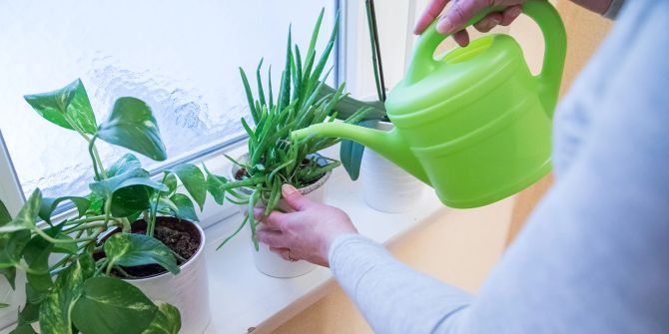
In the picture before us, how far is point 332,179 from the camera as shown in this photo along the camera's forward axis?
790mm

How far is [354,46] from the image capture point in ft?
2.31

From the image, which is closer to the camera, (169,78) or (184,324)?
(184,324)

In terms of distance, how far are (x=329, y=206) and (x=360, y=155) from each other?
13 centimetres

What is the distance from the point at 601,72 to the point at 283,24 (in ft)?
1.68

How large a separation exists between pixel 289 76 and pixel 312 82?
0.08ft

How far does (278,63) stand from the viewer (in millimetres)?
690

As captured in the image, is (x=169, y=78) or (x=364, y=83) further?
(x=364, y=83)

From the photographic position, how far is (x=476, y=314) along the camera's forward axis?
26 centimetres

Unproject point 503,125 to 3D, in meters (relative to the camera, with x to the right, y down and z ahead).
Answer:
(0.13, -0.03, 0.40)

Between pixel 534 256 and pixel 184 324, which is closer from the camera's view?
pixel 534 256

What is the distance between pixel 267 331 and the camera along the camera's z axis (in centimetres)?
56

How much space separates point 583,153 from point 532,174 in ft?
0.76

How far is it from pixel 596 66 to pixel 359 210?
53 centimetres

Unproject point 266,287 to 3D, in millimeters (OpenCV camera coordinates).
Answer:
(-79, 140, 579)

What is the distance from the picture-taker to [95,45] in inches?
19.8

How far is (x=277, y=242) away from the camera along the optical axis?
0.52 m

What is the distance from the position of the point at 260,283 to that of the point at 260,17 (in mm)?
330

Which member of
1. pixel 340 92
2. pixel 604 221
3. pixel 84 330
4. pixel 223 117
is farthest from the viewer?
pixel 223 117

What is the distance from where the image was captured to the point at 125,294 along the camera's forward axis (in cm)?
35

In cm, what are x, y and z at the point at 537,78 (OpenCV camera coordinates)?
(17, -8, 42)

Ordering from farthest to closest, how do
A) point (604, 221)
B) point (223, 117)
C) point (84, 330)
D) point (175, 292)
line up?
point (223, 117) → point (175, 292) → point (84, 330) → point (604, 221)

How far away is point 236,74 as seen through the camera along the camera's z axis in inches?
25.3
